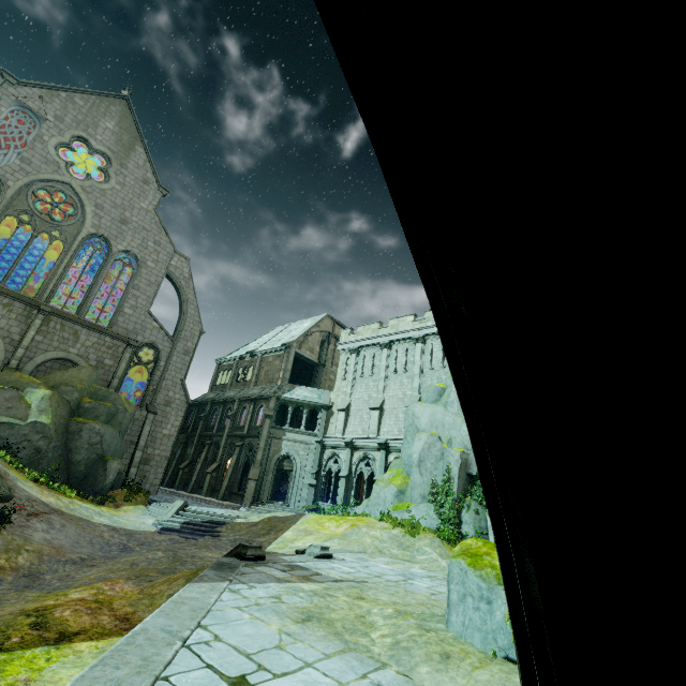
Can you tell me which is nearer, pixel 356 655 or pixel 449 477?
pixel 356 655

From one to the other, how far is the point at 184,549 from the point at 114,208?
26.6 meters

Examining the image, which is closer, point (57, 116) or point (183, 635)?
point (183, 635)

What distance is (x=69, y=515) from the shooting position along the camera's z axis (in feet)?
50.3

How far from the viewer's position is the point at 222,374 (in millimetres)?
40250

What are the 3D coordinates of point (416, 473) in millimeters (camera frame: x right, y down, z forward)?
(4368, 7748, 20406)

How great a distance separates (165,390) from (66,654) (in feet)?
84.1

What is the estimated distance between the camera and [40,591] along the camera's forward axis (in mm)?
8734

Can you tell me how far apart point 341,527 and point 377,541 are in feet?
7.77

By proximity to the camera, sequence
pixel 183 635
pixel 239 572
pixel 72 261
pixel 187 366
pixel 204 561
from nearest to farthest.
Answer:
pixel 183 635, pixel 239 572, pixel 204 561, pixel 72 261, pixel 187 366

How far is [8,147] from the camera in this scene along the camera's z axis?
76.2ft

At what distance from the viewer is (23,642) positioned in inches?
219

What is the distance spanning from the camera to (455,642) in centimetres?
518

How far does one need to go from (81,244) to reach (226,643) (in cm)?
3011

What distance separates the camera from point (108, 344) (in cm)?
2589

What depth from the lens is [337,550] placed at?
13.8 meters

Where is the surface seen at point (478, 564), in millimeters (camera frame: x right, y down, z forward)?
(2279, 3721, 5766)

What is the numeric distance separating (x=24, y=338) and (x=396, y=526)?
25383 mm

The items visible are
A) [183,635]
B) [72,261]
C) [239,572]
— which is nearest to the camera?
[183,635]

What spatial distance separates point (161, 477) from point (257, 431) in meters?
8.13

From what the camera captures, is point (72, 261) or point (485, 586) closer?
point (485, 586)

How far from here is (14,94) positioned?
23922 mm

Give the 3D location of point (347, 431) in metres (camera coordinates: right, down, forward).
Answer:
(0.40, 7.34, 28.45)
